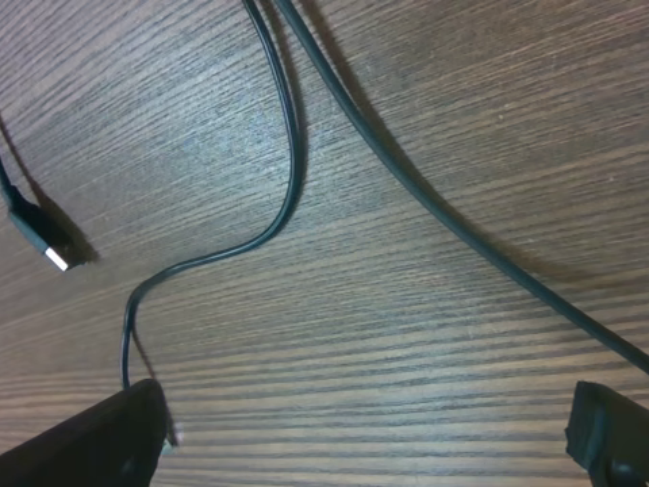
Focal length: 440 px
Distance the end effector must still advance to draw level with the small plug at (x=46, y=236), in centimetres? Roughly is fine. Around 12 cm to go.
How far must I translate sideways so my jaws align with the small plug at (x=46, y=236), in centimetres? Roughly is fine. For the small plug at (x=46, y=236): 16 cm left.
